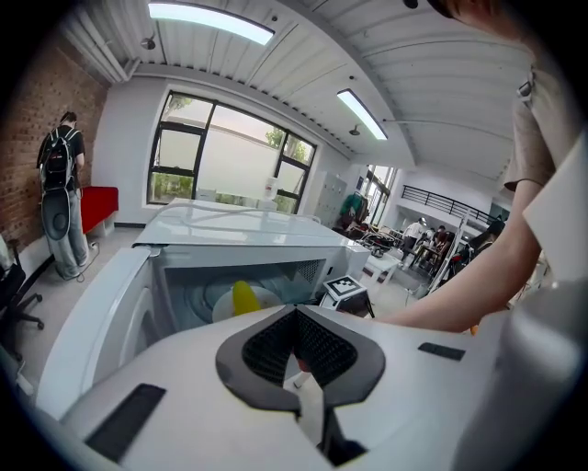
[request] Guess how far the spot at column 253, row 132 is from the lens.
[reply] 2502 mm
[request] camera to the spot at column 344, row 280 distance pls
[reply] 270 mm
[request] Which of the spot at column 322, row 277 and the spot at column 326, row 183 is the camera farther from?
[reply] The spot at column 326, row 183
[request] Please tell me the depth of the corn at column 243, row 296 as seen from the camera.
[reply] 268 mm
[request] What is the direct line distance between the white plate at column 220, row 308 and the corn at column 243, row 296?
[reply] 78 mm
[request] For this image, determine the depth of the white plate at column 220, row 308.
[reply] 282 mm
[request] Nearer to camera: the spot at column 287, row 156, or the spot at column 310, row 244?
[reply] The spot at column 310, row 244
